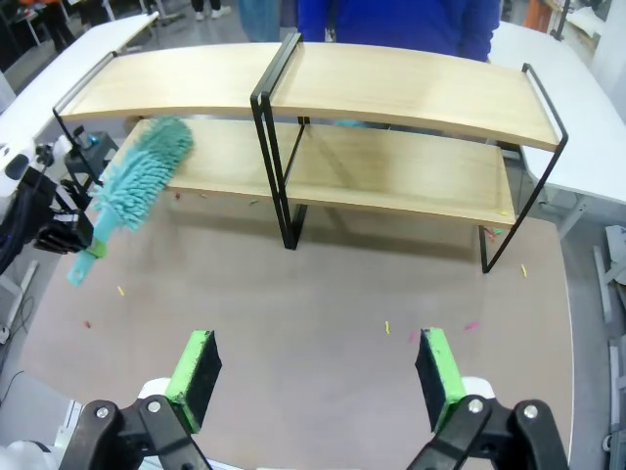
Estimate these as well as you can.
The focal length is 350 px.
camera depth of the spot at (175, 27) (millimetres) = 3270
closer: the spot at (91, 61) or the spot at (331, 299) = spot at (331, 299)
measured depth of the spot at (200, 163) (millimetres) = 641
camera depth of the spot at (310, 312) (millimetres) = 639
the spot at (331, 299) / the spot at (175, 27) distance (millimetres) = 3975
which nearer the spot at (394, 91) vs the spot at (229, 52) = spot at (394, 91)
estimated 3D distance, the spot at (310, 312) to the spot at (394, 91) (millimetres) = 405
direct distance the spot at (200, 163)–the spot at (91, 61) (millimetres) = 1415
